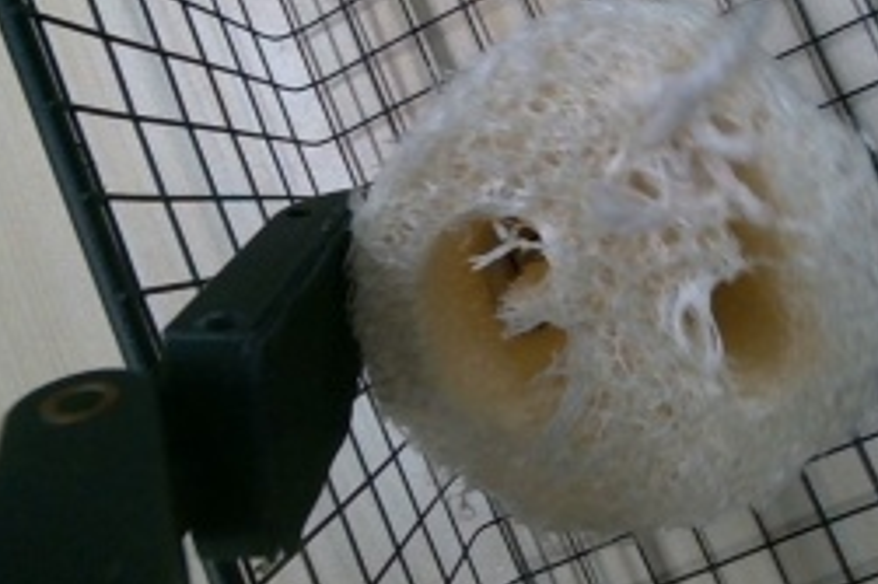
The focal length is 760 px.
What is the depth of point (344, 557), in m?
0.17
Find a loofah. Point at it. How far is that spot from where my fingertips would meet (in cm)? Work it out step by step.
Where the fingertips would meet: pixel (596, 240), depth ~ 11.2 cm
Loofah: pixel (627, 278), depth ~ 7.0 cm
Forward = object depth - fingertip depth = 7.0 - 11.2 = -4.2 cm
Right of the fingertips ~ -0.1 cm
Down from the fingertips ~ 0.0 cm
Straight-line distance = sqrt(forward**2 + right**2 + down**2) = sqrt((-4.2)**2 + (-0.1)**2 + 0.0**2) = 4.2 cm
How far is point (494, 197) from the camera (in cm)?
7.0
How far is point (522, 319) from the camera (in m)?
0.07
